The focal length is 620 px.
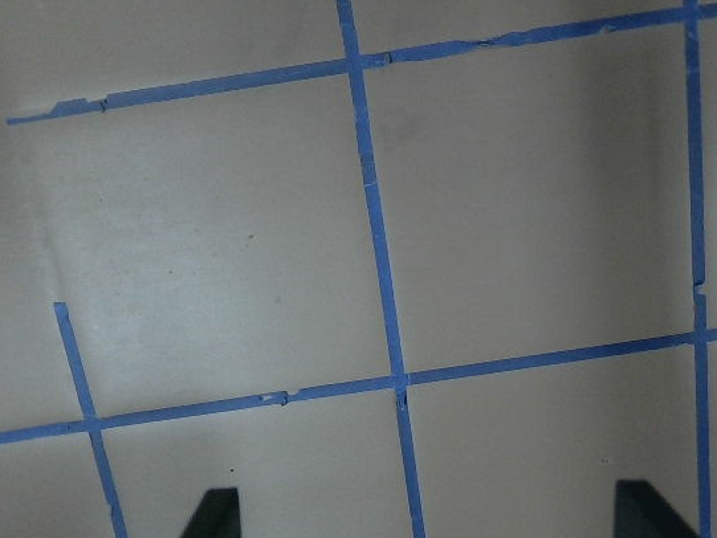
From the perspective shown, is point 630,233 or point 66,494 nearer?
point 630,233

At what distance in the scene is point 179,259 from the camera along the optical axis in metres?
0.47

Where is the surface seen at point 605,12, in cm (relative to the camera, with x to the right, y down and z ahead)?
(17.2, -17.9, 42.6)

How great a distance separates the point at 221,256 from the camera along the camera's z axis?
46.7cm

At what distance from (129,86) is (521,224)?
0.984 ft

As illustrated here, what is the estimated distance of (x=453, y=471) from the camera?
50.2cm

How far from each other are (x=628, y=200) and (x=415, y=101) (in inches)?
6.89

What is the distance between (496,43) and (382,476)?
1.135 feet

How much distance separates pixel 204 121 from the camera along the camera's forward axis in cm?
44.6

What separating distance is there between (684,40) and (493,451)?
340 mm

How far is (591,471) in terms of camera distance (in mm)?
501

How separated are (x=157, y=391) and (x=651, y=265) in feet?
1.30

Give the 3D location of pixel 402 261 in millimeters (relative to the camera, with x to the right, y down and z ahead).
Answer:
(33, -5, 466)

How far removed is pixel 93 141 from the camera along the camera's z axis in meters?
0.45

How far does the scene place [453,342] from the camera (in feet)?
1.57

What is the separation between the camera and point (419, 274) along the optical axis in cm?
46.8

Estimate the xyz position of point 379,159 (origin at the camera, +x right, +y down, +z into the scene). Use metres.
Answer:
(0.016, -0.080, 0.450)

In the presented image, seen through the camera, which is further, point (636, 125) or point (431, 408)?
point (431, 408)

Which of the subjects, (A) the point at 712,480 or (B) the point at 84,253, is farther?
(A) the point at 712,480

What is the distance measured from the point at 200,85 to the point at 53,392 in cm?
26.6

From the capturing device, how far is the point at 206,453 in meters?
0.50
